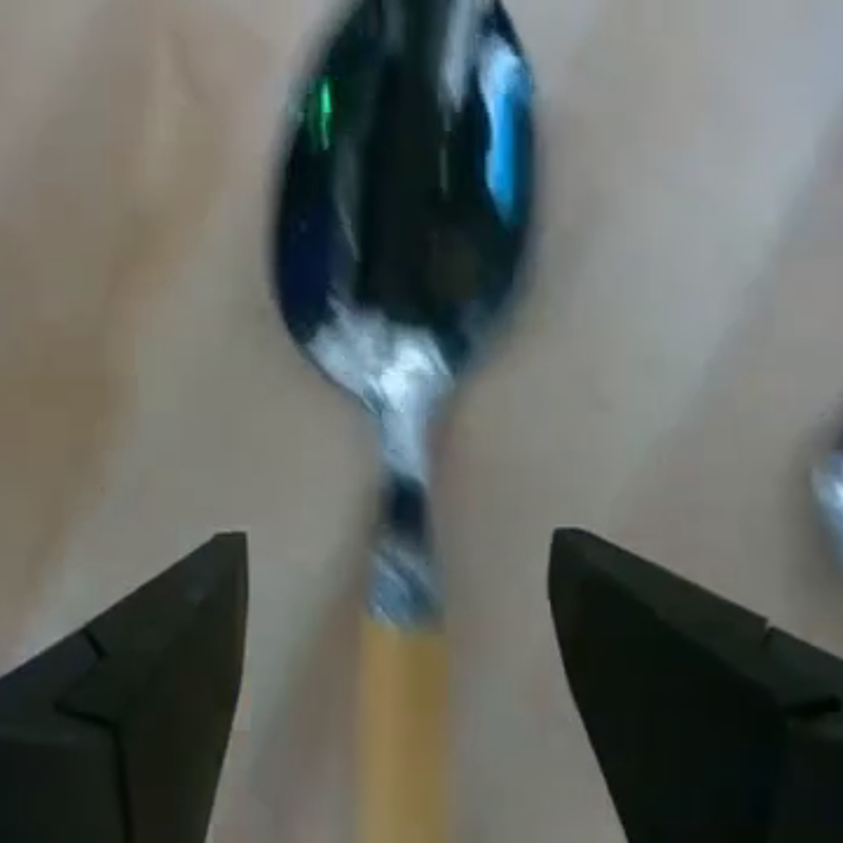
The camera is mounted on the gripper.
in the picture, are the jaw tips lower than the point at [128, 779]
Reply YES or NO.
NO.

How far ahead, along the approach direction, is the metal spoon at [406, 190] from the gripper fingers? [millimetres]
23 mm or so.

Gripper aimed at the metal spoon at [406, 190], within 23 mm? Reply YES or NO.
NO.

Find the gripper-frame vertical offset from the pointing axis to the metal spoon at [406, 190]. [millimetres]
Go 50 mm up.

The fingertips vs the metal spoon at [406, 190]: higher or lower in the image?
In the image, the fingertips appear lower than the metal spoon at [406, 190].

